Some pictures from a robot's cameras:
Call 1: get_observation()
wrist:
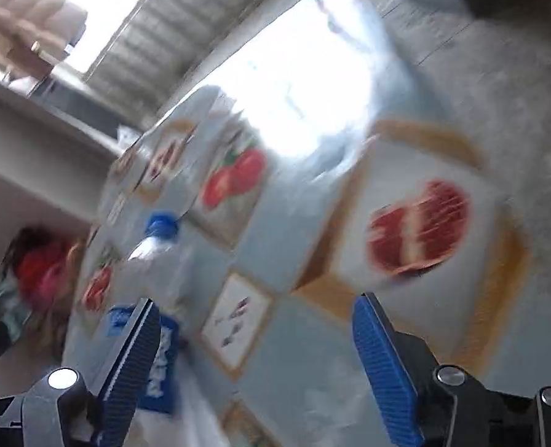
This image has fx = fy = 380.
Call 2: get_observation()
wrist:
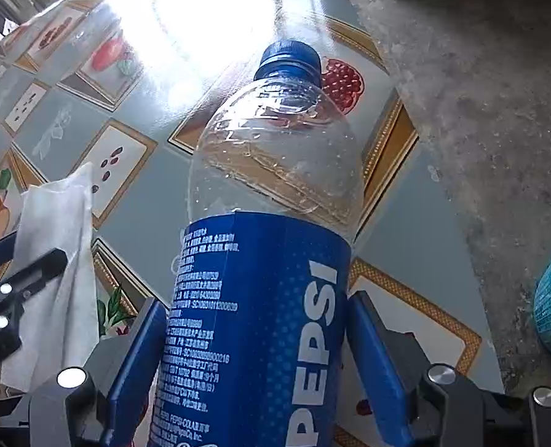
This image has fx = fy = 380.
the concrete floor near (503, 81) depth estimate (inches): 26.7
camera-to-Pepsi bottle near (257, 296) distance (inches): 3.8
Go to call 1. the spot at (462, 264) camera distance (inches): 6.0
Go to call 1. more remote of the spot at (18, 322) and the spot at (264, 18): spot at (264, 18)
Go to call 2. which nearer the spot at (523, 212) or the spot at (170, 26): spot at (170, 26)
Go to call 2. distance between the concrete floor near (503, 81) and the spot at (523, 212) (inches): 12.3
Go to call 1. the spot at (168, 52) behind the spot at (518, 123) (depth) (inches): 65.4
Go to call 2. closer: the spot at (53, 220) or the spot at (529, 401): spot at (529, 401)
